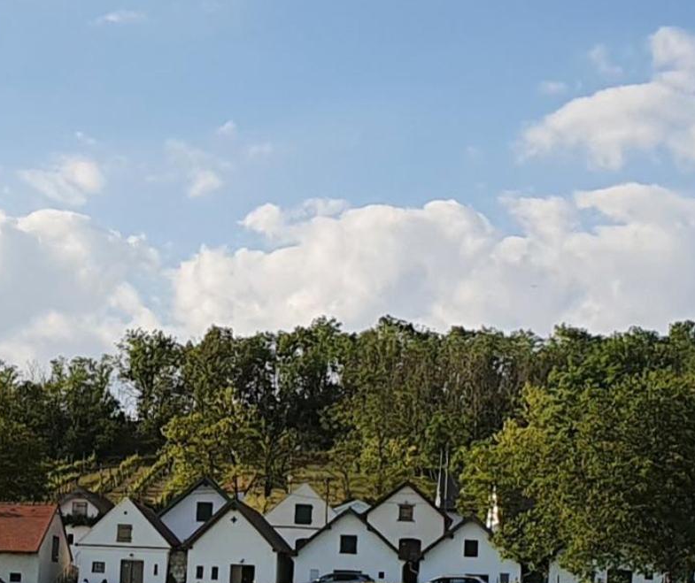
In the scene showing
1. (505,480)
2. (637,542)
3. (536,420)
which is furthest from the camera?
(536,420)

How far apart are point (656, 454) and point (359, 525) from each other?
21553 mm

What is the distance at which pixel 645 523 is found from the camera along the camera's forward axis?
1706 inches

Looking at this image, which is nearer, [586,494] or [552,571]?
[586,494]

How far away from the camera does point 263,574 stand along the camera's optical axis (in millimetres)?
62443

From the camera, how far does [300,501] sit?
226ft

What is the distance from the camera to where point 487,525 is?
65.6 metres

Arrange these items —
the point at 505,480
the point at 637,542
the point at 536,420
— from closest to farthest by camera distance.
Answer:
1. the point at 637,542
2. the point at 505,480
3. the point at 536,420

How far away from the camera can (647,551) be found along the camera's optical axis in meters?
43.3

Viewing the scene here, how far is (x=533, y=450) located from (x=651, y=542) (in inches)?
344

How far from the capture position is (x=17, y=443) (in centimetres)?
7840

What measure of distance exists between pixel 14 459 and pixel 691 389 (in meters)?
41.5

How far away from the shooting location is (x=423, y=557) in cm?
6261

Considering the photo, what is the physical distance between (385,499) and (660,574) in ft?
77.3

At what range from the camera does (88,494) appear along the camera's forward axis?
71.8 meters

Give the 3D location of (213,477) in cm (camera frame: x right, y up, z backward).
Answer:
(-668, -932, -7860)

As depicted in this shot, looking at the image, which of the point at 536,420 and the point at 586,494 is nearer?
the point at 586,494

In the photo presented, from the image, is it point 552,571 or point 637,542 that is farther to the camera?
point 552,571

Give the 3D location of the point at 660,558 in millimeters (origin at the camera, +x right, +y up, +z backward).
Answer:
(8792, -7517, -43295)

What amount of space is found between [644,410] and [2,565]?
27.3 metres

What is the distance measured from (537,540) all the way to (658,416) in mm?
5555

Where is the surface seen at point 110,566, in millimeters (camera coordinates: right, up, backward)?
(-9608, -11169, -63643)

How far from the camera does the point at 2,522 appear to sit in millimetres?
61308
